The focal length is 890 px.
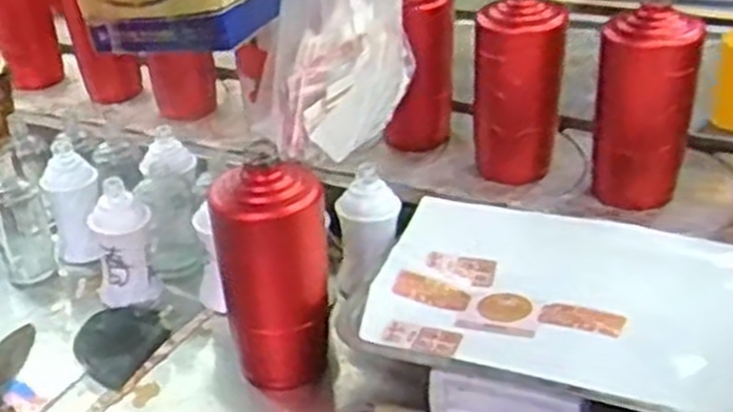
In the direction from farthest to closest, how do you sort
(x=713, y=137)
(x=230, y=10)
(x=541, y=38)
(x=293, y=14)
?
(x=713, y=137) > (x=541, y=38) > (x=293, y=14) > (x=230, y=10)

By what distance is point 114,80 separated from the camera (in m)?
1.184

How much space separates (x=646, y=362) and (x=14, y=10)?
0.943 meters

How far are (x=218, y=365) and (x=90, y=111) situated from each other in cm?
56.1

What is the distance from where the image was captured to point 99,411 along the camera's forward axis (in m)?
0.685

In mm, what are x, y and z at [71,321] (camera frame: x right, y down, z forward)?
(-275, 107, 805)

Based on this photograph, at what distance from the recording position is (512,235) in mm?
775

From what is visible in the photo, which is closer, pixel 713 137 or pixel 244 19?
pixel 244 19

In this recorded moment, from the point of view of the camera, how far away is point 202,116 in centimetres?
112.7

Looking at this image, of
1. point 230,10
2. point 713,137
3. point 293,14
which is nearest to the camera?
point 230,10

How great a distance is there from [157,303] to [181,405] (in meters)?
0.145

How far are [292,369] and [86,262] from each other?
0.964 ft

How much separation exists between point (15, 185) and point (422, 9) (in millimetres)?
432

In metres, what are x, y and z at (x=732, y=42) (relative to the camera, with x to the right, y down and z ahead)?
(0.370, -0.165, 0.971)

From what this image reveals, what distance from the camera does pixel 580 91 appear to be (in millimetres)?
1045

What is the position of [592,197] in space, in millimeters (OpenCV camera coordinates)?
(221, -7, 913)

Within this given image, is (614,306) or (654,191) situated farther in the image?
(654,191)

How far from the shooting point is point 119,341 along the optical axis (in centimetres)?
73.0

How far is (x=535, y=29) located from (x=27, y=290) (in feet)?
1.794

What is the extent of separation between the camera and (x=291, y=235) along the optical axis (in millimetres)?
655

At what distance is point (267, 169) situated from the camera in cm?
64.1

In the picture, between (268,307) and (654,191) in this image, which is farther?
(654,191)

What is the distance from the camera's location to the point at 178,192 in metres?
0.881
